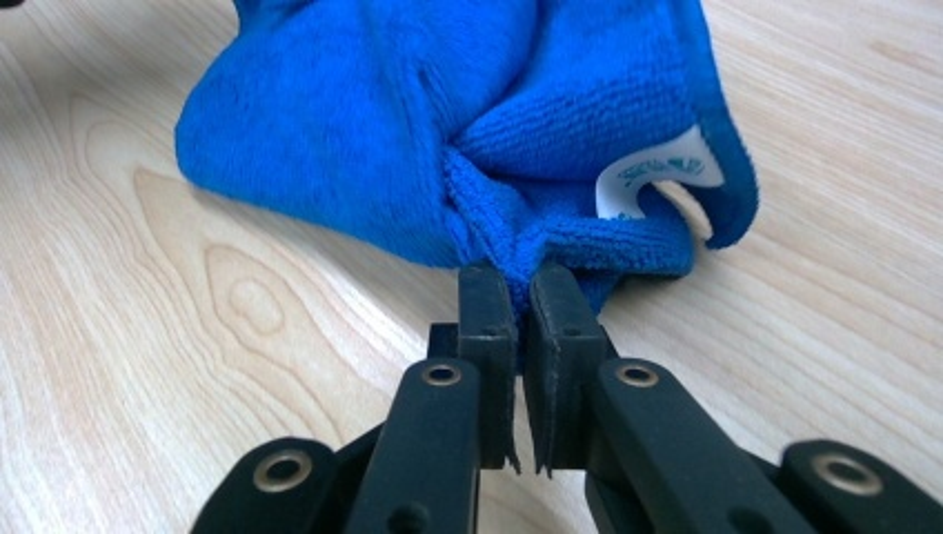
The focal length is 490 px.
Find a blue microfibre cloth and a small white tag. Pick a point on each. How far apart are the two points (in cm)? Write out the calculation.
Blue microfibre cloth: at (423, 123), depth ≈ 11.3 cm
Small white tag: at (679, 161), depth ≈ 10.4 cm
Offset across the image ≈ 5.7 cm
Depth offset = 11.3 − 10.4 = 0.9 cm
Total distance = √(offset across the image² + depth offset²) = √(5.7² + 0.9²) = 5.8 cm
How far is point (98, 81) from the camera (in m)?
0.223
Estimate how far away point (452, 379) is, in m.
0.070
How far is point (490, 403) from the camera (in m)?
0.078
